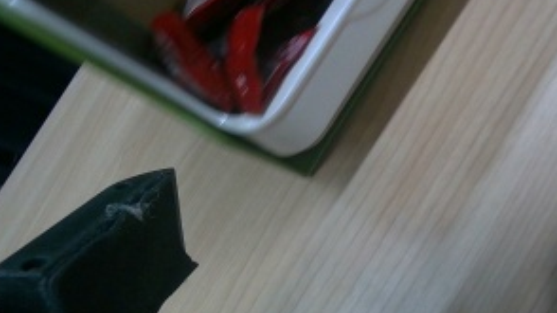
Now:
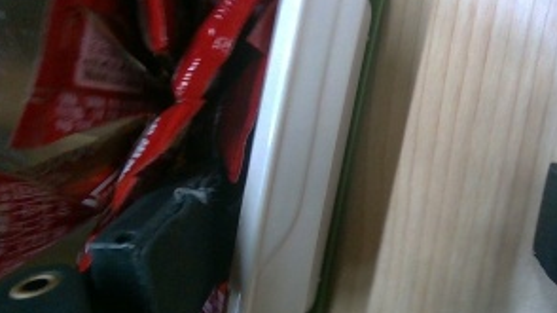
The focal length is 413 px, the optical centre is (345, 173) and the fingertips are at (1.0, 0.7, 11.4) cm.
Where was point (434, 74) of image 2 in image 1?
out of view
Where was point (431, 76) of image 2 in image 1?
out of view
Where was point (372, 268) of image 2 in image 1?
[376, 136]
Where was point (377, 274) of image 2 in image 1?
[377, 144]
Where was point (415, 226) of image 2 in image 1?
[422, 119]
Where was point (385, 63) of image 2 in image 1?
out of view
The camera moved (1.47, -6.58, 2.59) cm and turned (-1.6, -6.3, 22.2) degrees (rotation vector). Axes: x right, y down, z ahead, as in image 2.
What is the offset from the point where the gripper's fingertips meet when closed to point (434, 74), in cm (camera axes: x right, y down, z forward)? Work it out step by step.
In image 1: out of view, so can't triangulate
Depth by eye ≈ 13.1 cm
Right of the camera = (x − centre x) × depth / focal length = (434 − 345) × 13.1 / 413 = 2.8 cm
Down from the camera = (y − centre y) × depth / focal length = (74 − 173) × 13.1 / 413 = -3.1 cm
Offset = (right, down, depth) − fingertips = (2.8, -3.1, 13.1) − (1.0, 0.7, 11.4) = (1.8, -3.8, 1.7) cm
Between the fingers? no
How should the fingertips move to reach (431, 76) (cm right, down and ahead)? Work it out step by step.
In image 1: out of view, so can't triangulate
Depth by eye ≈ 13.3 cm
Right of the camera = (x − centre x) × depth / focal length = (431 − 345) × 13.3 / 413 = 2.8 cm
Down from the camera = (y − centre y) × depth / focal length = (76 − 173) × 13.3 / 413 = -3.1 cm
Offset = (right, down, depth) − fingertips = (2.8, -3.1, 13.3) − (1.0, 0.7, 11.4) = (1.8, -3.8, 1.9) cm
Between the fingers? no
